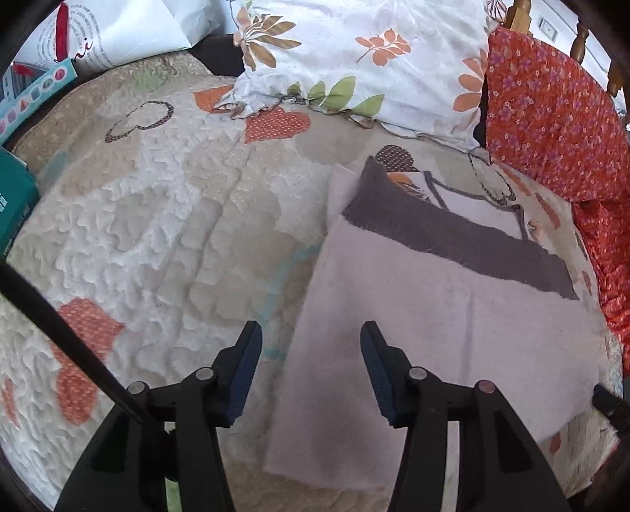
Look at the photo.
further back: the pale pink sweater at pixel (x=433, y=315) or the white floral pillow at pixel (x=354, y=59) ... The white floral pillow
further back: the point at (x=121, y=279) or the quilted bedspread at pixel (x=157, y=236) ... The quilted bedspread at pixel (x=157, y=236)
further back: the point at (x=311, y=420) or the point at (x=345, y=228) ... The point at (x=345, y=228)
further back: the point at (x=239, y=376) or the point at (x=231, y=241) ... The point at (x=231, y=241)
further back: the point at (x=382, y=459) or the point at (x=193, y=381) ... The point at (x=382, y=459)
